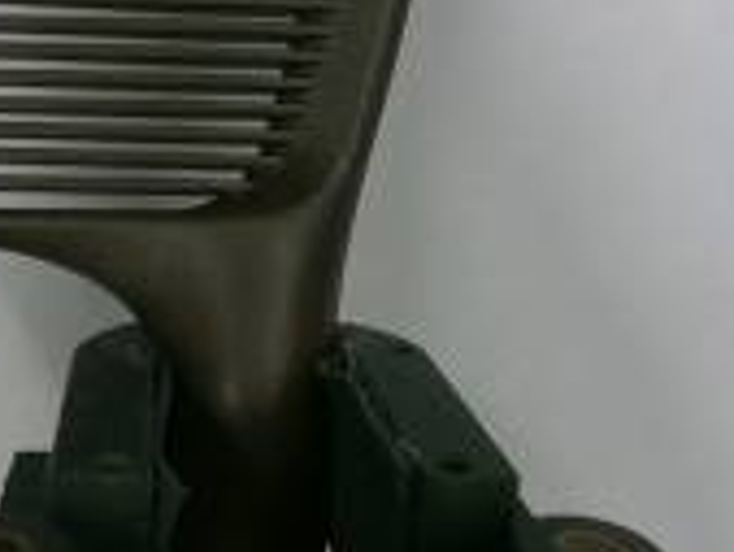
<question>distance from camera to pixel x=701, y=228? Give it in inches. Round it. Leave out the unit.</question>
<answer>6</answer>
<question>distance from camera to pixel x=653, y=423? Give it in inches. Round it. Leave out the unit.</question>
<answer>6</answer>
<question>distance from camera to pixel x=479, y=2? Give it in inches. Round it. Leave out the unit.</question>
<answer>5</answer>
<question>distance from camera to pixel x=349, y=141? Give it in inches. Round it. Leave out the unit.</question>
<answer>4</answer>
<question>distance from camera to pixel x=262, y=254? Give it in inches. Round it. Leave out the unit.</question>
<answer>4</answer>
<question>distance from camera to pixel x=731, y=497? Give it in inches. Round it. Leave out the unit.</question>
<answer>6</answer>
